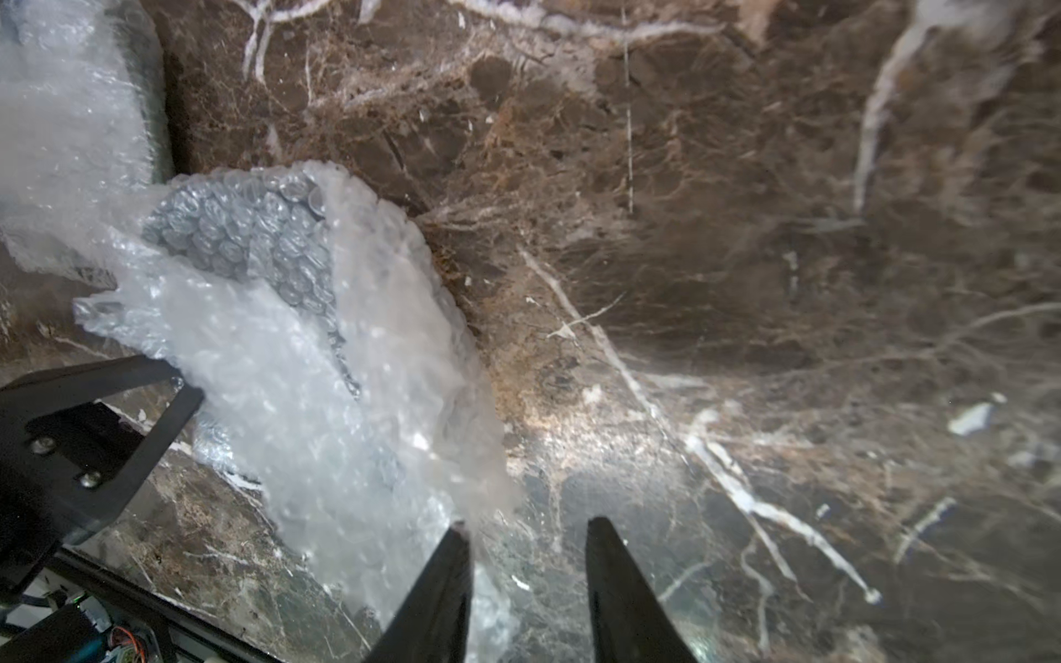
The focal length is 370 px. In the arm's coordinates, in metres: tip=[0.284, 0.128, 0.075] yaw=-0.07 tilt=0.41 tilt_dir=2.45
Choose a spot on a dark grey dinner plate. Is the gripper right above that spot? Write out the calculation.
Dark grey dinner plate: at (246, 241)
Spot straight below the gripper: (582, 425)
Gap right in the image ≈ -0.121 m
Gap up in the image ≈ 0.069 m
Image right, in the arm's axes = (cos(yaw), sin(yaw)) = (cos(-0.07), sin(-0.07)) = (0.998, -0.070)
Image up, in the arm's axes = (-sin(yaw), cos(yaw)) = (0.070, 0.998)
Move = gap right × image right + gap up × image up = -0.121 × (0.998, -0.070) + 0.069 × (0.070, 0.998) = (-0.116, 0.077) m
New position = tip + move = (0.284, 0.128) + (-0.116, 0.077) = (0.168, 0.205) m
Length of the move = √((-0.116)² + 0.077²) = 0.139 m
Lined up (within 0.02 m)? 0.139 ≥ 0.02, so no
